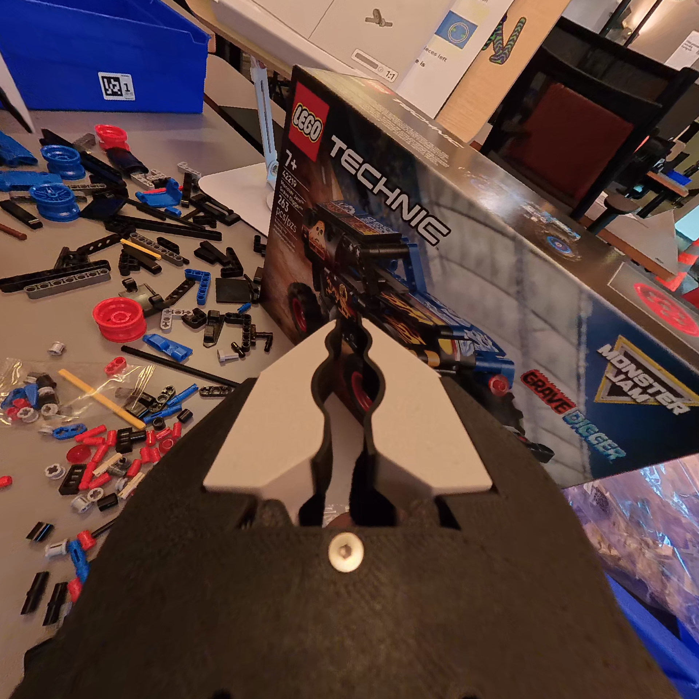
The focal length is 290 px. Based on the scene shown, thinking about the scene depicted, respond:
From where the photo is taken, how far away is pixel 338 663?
0.127ft

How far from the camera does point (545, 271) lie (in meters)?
0.119

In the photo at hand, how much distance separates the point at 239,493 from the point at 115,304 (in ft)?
0.798

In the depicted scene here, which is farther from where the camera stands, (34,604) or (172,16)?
(172,16)

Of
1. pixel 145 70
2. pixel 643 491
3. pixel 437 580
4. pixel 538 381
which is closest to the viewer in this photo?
pixel 437 580

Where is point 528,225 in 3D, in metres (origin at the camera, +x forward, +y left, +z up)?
(0.130, -0.079, 0.055)

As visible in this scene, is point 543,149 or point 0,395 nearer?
point 0,395

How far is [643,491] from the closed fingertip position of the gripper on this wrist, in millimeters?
244

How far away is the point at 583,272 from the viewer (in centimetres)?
11.8

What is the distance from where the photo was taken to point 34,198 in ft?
0.864

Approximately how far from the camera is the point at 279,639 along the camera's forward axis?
0.133 ft

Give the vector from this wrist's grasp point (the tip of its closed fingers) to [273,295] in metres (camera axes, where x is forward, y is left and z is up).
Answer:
(0.124, 0.072, 0.036)

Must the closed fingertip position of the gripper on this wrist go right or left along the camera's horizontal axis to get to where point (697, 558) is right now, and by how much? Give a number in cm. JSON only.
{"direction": "right", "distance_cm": 26.2}

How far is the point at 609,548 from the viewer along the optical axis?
23.7 cm

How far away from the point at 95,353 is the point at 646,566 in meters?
0.461

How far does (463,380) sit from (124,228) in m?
0.344

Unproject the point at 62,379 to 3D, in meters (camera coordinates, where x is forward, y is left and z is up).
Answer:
(0.199, 0.195, -0.020)

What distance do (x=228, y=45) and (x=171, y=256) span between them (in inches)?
125.50

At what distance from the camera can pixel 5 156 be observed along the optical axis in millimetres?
293

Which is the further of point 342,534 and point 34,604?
point 34,604

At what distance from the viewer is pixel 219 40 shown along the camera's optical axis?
2250 mm

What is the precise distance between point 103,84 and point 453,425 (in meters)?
0.601

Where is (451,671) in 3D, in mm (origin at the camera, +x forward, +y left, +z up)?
(38, -13, -42)

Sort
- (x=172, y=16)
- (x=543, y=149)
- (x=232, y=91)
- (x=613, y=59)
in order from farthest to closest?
1. (x=543, y=149)
2. (x=613, y=59)
3. (x=232, y=91)
4. (x=172, y=16)

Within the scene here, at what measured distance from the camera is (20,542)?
0.154m

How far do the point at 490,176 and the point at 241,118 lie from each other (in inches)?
23.30

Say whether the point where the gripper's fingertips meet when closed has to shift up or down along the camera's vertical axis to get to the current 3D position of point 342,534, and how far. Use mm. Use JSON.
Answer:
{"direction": "down", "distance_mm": 48}
